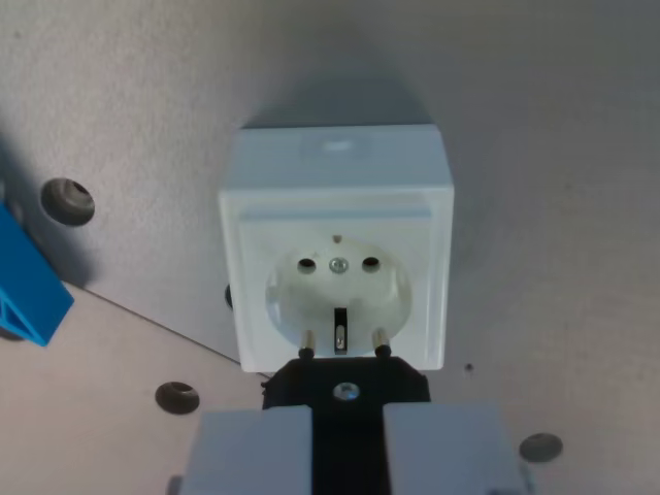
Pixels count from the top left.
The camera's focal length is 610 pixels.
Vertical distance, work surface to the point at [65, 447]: 0 millimeters
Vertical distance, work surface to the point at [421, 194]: 43 millimeters
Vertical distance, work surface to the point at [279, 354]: 47 millimeters
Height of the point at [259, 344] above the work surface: 47 millimeters
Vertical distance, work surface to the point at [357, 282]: 32 millimeters
